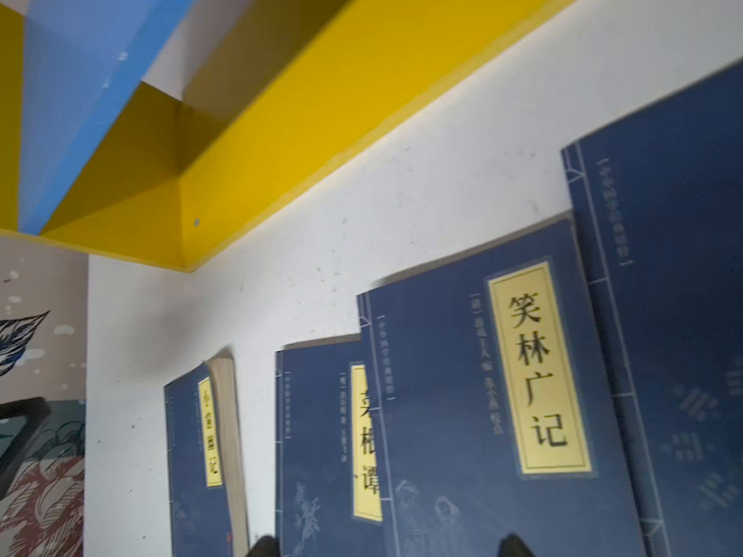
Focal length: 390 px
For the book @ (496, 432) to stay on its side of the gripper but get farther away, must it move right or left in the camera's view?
right

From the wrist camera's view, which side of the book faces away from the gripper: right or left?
right

